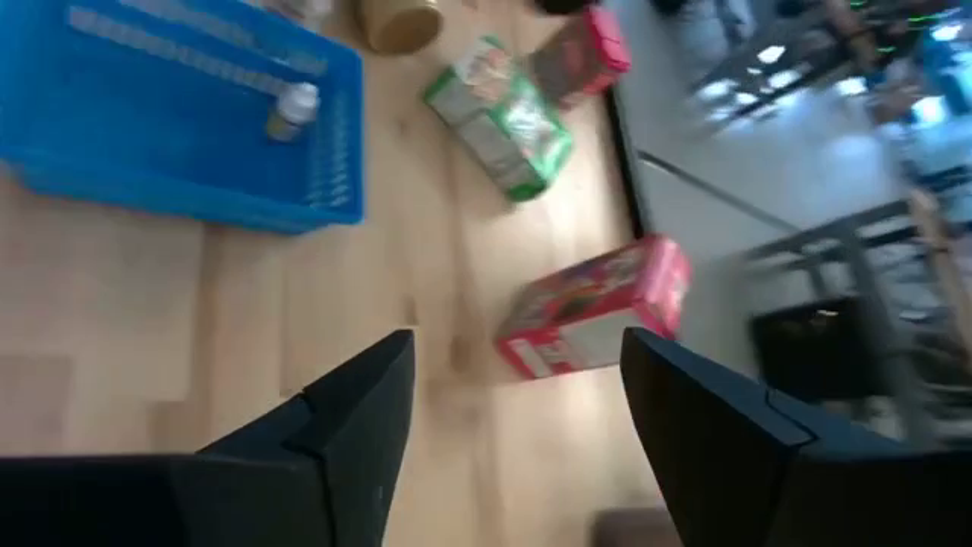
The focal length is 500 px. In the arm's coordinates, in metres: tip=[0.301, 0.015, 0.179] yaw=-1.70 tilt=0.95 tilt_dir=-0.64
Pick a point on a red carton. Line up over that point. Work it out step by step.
Red carton: pixel (615, 294)
Going straight down, the gripper lands at: (289, 437)
Gap right in the image: about 0.157 m
Gap up in the image: about 0.086 m
Image right, in the arm's axes = (cos(yaw), sin(yaw)) = (cos(-1.70), sin(-1.70)) = (-0.129, -0.992)
Image up, in the arm's axes = (-sin(yaw), cos(yaw)) = (0.992, -0.129)
Move = gap right * image right + gap up * image up = 0.157 * (-0.129, -0.992) + 0.086 * (0.992, -0.129) = (0.065, -0.167) m
Target = tip + move = (0.301, 0.015) + (0.065, -0.167) = (0.366, -0.152) m
Length of the move = sqrt(0.065^2 + (-0.167)^2) = 0.179 m
Lined up before moving (within 0.02 m)? 0.179 >= 0.02, so no
